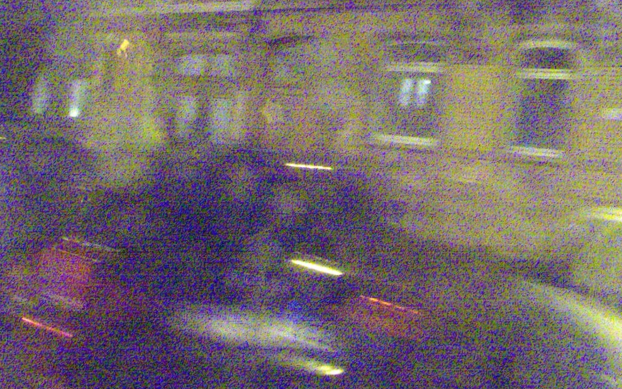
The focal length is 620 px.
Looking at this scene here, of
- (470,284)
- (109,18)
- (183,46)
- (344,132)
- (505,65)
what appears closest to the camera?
(470,284)

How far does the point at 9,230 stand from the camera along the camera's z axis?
4.63m

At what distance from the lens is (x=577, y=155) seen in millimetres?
10580

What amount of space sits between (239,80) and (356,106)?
330cm

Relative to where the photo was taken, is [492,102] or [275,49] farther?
[275,49]

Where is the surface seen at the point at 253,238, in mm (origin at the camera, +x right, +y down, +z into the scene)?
(-236, 173, 2601)

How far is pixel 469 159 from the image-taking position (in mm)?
11717

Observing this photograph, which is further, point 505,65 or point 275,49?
point 275,49

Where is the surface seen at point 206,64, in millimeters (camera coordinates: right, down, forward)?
(-2918, -3535, 17699)

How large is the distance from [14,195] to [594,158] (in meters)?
9.09

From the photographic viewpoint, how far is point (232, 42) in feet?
49.9

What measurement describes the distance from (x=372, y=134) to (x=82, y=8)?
10.6 m

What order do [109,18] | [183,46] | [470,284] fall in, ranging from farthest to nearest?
[109,18], [183,46], [470,284]

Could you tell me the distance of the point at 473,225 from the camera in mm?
11493

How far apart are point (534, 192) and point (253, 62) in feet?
23.9

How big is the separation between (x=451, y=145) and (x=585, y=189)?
8.69 ft

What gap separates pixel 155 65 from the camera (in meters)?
16.7

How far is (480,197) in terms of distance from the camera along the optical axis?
38.0 ft

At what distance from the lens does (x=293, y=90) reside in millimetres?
14586

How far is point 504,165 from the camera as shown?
11.3 metres

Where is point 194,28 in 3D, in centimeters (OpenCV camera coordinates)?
(-295, -408, 1594)

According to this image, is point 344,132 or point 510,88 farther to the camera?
point 344,132

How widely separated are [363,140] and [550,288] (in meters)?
9.65
